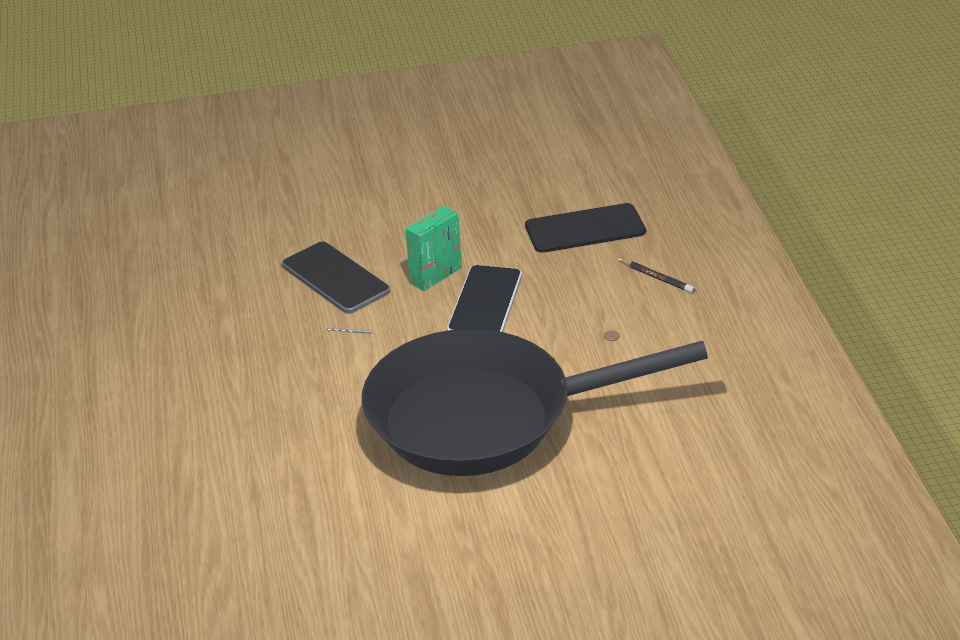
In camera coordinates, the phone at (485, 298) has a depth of 2.29 meters.
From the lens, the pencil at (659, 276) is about 2.31 meters away.
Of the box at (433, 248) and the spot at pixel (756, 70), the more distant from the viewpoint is the spot at pixel (756, 70).
